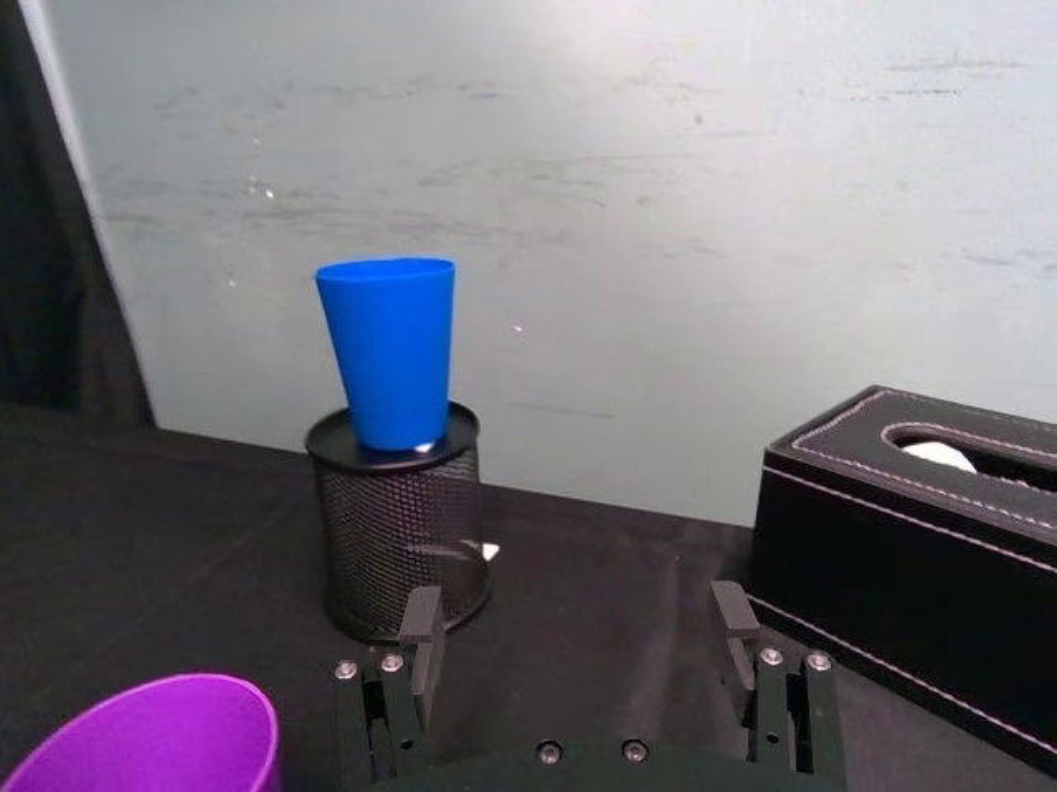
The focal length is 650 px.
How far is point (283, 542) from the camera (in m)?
0.407
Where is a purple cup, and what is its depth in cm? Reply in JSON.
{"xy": [189, 733], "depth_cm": 19.0}
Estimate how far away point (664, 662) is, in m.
0.305
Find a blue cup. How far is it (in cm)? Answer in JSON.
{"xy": [387, 306], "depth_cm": 27.4}
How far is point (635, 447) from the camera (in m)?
0.724
